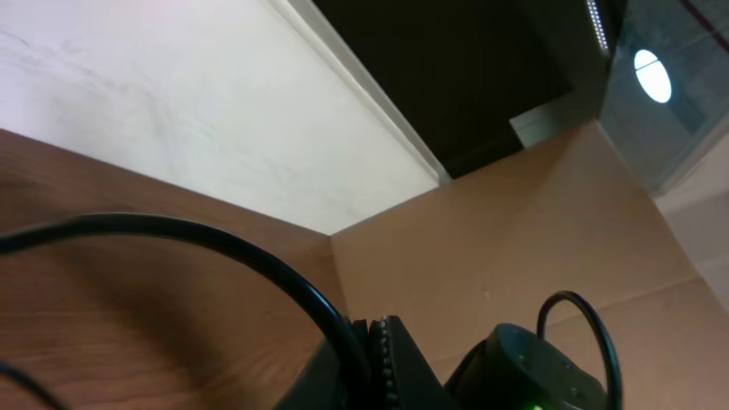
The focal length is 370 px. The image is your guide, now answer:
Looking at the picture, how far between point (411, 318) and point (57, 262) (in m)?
0.73

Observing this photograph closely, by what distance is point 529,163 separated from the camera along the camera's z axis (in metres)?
0.92

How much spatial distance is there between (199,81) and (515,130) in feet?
2.51

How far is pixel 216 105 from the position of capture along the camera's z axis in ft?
1.68

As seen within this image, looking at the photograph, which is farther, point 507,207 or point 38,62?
point 507,207

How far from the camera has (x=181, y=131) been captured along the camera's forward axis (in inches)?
21.09

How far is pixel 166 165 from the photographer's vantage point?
1.946 feet

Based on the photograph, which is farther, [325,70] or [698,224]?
[698,224]

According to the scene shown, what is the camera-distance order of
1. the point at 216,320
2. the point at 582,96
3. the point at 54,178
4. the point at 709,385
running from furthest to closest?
1. the point at 582,96
2. the point at 709,385
3. the point at 216,320
4. the point at 54,178

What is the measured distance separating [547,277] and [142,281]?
795mm

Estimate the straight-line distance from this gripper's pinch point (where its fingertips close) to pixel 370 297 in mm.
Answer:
928

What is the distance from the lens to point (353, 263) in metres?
1.04

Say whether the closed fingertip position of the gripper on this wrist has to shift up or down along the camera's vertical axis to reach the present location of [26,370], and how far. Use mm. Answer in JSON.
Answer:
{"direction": "down", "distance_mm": 133}

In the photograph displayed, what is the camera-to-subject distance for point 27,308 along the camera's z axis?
1.285 feet

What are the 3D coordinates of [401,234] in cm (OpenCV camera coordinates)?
(9.2, 7.8, 100.7)

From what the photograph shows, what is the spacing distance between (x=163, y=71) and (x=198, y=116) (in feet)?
0.29

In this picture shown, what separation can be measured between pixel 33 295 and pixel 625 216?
101.9 centimetres

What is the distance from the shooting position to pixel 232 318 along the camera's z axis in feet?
2.10

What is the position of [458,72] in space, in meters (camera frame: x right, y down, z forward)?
(0.174, -0.254, 0.705)

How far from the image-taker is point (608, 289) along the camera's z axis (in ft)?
2.57

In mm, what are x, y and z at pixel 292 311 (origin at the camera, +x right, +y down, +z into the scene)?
(-161, 227, 793)

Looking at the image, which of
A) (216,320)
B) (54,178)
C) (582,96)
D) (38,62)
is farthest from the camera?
(582,96)

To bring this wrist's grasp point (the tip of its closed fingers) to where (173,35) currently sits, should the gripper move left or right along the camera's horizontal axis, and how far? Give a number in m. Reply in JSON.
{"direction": "left", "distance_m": 0.213}

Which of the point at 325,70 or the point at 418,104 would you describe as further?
the point at 418,104

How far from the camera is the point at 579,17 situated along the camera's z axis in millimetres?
690

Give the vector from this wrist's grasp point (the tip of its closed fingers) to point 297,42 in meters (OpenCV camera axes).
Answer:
(-0.087, -0.239, 0.370)

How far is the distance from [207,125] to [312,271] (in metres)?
0.49
